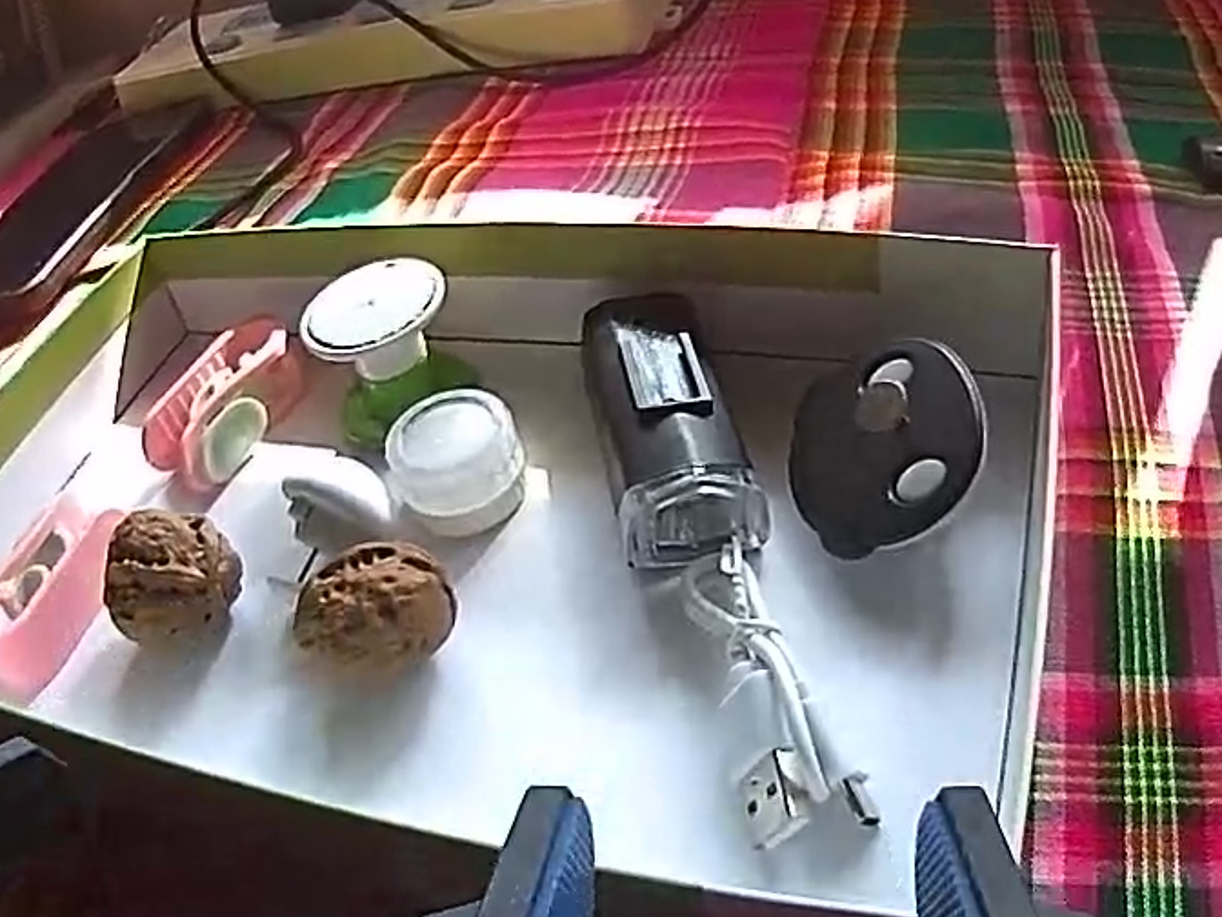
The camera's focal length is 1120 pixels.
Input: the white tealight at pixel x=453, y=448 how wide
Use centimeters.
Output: Looks like 2.9 cm.
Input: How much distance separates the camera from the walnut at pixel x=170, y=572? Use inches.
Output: The walnut at pixel x=170, y=572 sits about 7.7 in away.
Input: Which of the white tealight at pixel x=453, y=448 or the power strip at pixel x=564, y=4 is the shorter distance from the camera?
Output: Going with the white tealight.
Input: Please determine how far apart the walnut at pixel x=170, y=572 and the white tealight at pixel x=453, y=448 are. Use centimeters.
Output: 6.2 cm
